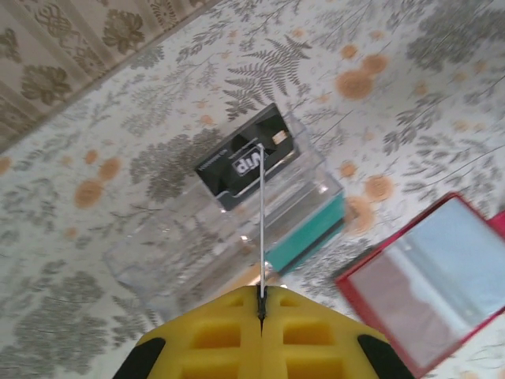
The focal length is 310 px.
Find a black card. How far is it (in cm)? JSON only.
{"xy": [229, 170], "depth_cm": 26.0}
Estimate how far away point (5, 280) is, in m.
0.366
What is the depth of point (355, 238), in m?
0.314
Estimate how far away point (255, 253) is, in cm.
32.6
